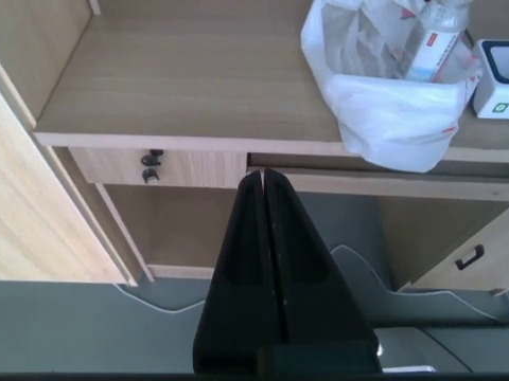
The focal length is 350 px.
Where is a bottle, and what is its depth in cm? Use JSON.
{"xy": [441, 25], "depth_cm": 42.7}
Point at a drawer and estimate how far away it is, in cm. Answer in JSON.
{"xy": [111, 165], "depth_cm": 61.2}
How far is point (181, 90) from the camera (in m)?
0.59
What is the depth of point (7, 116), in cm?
51.3
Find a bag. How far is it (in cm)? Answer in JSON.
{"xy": [396, 114], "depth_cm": 45.7}
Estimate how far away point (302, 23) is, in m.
0.70
